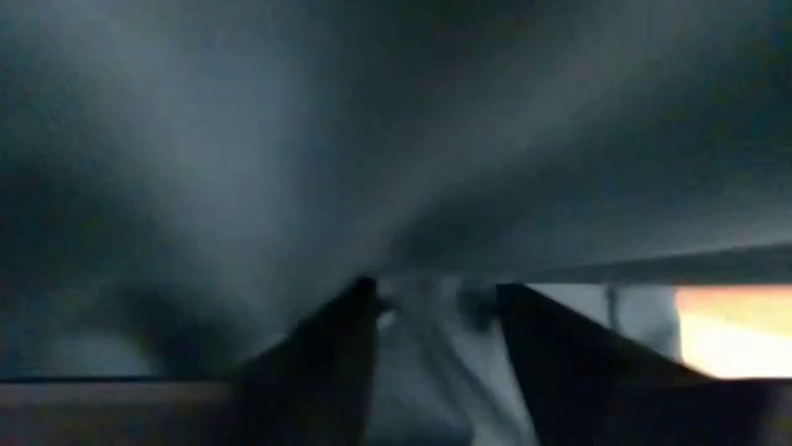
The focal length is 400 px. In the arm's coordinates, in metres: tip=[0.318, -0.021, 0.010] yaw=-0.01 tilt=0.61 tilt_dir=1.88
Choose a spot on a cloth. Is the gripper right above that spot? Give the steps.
Cloth: pixel (373, 186)
Going straight down, the gripper lands at: (437, 292)
Offset right in the picture ≈ -0.013 m
Offset up in the picture ≈ 0.026 m
Picture right, in the arm's axes = (cos(yaw), sin(yaw)) = (cos(-0.01), sin(-0.01)) = (1.000, -0.010)
Picture up, in the arm's axes = (-sin(yaw), cos(yaw)) = (0.010, 1.000)
Move = offset right · picture right + offset up · picture up = -0.013 · (1.000, -0.010) + 0.026 · (0.010, 1.000) = (-0.013, 0.026) m
Target = tip + move = (0.318, -0.021) + (-0.013, 0.026) = (0.305, 0.005) m
Distance to move = √((-0.013)² + 0.026²) = 0.029 m
Lined up (within 0.02 m)? 0.029 ≥ 0.02, so no
